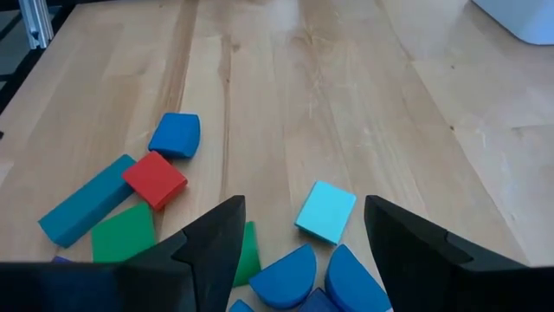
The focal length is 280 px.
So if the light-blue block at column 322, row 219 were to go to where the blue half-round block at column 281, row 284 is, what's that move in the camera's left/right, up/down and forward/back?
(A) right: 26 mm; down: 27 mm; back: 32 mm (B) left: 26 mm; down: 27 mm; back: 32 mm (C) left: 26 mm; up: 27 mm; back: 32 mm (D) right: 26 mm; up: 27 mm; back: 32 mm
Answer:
B
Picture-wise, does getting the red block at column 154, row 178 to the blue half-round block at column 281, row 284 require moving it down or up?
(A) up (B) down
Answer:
B
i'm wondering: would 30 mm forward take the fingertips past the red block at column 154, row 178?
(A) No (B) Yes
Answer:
A
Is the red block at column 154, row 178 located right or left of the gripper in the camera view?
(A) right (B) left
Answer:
B
